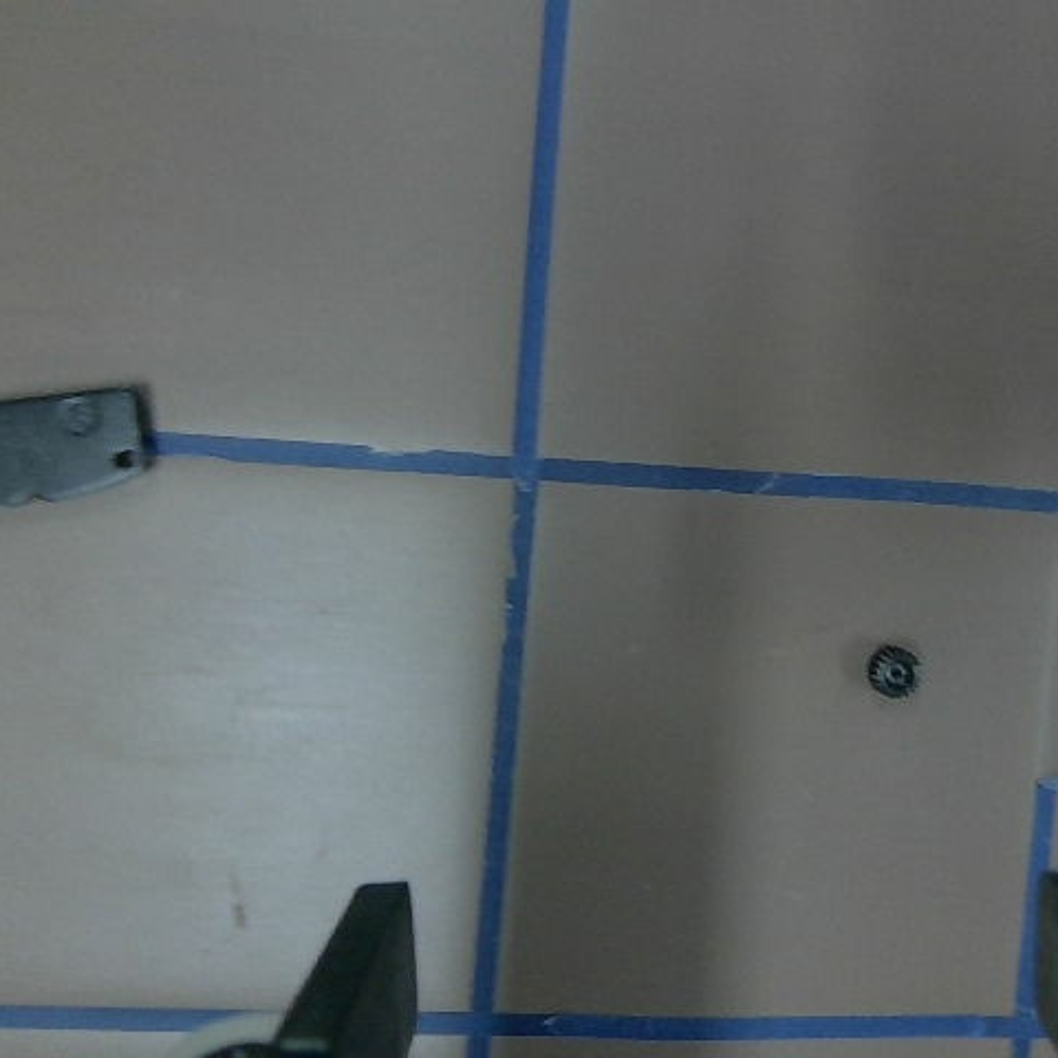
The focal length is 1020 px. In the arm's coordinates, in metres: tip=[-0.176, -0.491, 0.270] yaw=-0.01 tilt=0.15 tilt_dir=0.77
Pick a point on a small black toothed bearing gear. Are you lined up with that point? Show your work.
Small black toothed bearing gear: pixel (893, 671)
Where the gripper would land: (605, 664)
Error right in the picture: about 0.125 m
Error up in the picture: about -0.008 m
Picture right, in the arm's axes = (cos(yaw), sin(yaw)) = (cos(-0.01), sin(-0.01)) = (1.000, -0.010)
Picture up, in the arm's axes = (-sin(yaw), cos(yaw)) = (0.010, 1.000)
Move = error right * picture right + error up * picture up = 0.125 * (1.000, -0.010) + (-0.008) * (0.010, 1.000) = (0.125, -0.009) m
Goal = tip + move = (-0.176, -0.491) + (0.125, -0.009) = (-0.051, -0.500) m
Length of the move = sqrt(0.125^2 + (-0.009)^2) = 0.125 m
Lined up (within 0.02 m)? 0.125 >= 0.02, so no
